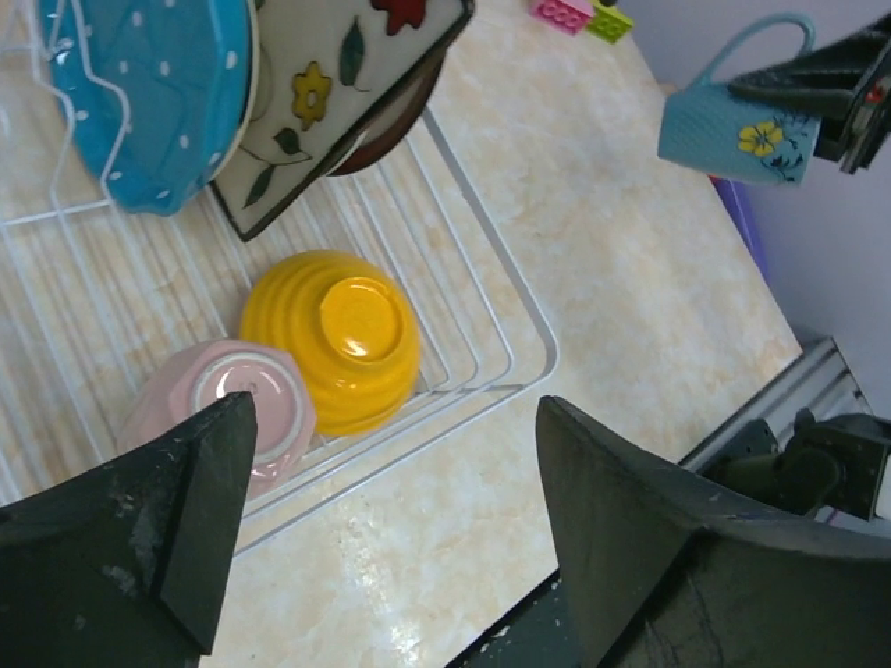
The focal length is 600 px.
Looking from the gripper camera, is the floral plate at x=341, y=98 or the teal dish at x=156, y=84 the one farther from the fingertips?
teal dish
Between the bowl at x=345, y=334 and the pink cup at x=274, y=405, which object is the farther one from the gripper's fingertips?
bowl
